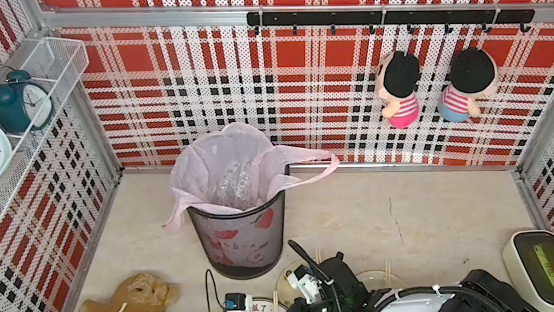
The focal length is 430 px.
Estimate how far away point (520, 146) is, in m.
1.22
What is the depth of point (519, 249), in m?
0.98
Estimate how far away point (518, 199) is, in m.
1.18
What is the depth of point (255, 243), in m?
0.90
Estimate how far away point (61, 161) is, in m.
1.02
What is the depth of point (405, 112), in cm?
100.7
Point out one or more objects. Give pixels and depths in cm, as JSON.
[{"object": "pink plastic bin liner", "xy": [231, 169], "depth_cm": 98.2}, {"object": "black mesh trash bin", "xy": [248, 244], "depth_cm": 89.3}, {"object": "doll with striped shirt", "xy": [458, 103], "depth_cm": 100.6}, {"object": "doll with pink dress", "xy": [398, 98], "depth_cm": 98.8}]
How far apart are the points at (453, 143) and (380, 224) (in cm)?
34.6
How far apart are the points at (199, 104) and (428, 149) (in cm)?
65.6
